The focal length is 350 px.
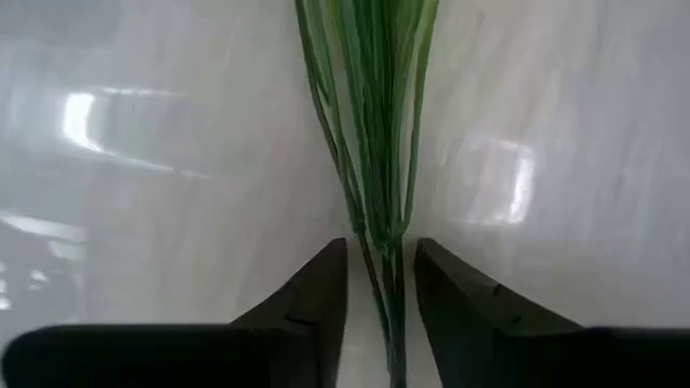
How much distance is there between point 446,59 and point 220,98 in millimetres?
60

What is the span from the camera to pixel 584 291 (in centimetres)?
9.1

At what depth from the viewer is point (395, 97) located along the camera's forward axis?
88 mm

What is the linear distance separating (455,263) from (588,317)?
0.041 m

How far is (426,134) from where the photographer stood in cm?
9.0

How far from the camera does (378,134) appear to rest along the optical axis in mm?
89

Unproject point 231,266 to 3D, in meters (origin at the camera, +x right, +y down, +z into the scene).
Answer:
(-0.032, 0.019, 0.093)

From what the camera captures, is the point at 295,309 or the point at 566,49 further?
the point at 566,49

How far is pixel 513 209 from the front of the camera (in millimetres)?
93

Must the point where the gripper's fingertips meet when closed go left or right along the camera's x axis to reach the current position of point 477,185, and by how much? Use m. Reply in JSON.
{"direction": "right", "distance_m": 0.024}

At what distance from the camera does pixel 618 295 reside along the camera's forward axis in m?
0.090

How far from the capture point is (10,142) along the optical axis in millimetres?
102

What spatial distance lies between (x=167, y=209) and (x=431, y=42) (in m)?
0.087

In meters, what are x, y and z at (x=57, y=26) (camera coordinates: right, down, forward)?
(-0.087, -0.051, 0.103)

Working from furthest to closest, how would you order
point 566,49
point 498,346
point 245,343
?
1. point 566,49
2. point 498,346
3. point 245,343

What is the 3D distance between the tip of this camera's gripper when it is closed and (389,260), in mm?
17

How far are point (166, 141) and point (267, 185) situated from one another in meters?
0.033

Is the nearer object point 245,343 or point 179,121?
point 245,343

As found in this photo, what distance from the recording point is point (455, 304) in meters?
0.074

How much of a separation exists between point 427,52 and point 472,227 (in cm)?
4.8

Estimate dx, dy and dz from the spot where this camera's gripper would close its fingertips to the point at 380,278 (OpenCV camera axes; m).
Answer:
(-0.002, 0.004, -0.015)

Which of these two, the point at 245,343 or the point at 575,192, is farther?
the point at 575,192

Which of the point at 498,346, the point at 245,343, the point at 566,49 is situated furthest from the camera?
the point at 566,49

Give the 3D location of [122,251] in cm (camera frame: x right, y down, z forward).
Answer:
(-6.2, 1.5, 9.5)

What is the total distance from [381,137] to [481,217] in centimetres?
3.5

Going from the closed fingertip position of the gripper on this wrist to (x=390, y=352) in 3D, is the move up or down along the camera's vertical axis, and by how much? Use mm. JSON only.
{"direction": "down", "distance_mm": 24}

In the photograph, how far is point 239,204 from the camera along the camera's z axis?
100 mm
